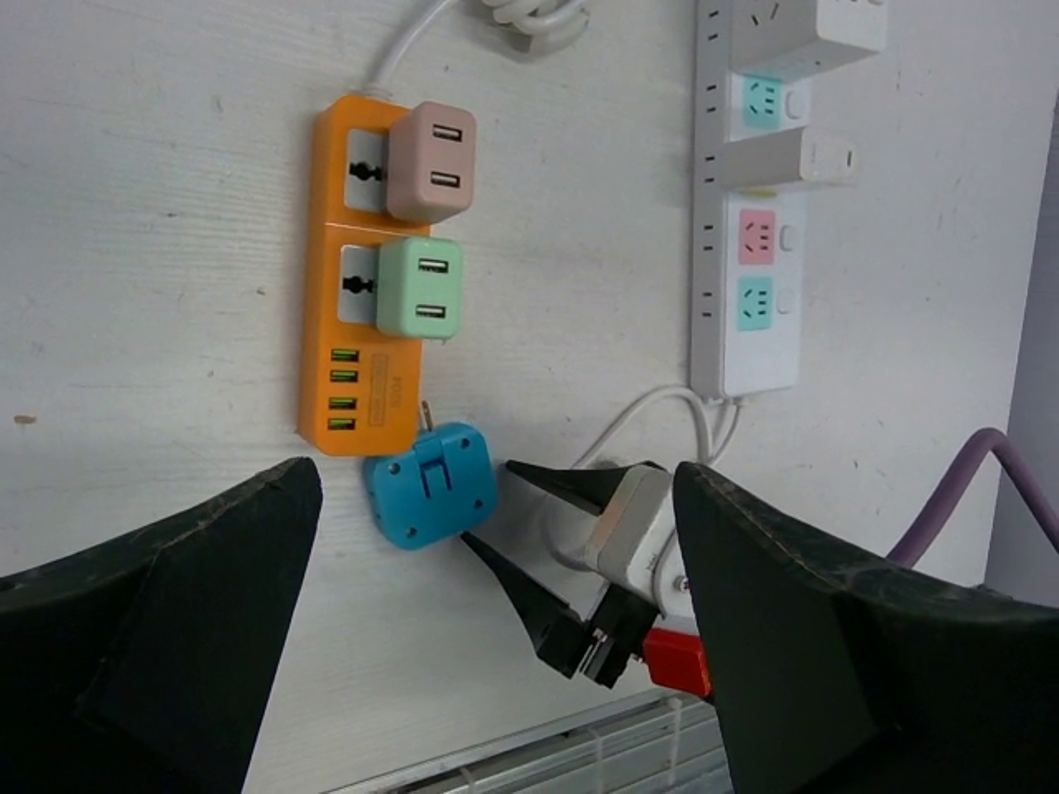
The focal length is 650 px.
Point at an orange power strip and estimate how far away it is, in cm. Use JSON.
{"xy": [358, 409], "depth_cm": 29.7}
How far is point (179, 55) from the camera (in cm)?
26.8
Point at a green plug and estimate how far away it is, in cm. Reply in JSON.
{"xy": [421, 268], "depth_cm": 25.5}
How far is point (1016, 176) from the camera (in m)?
0.632
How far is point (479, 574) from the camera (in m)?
0.378
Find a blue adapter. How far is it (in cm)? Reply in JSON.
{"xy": [432, 492], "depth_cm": 33.8}
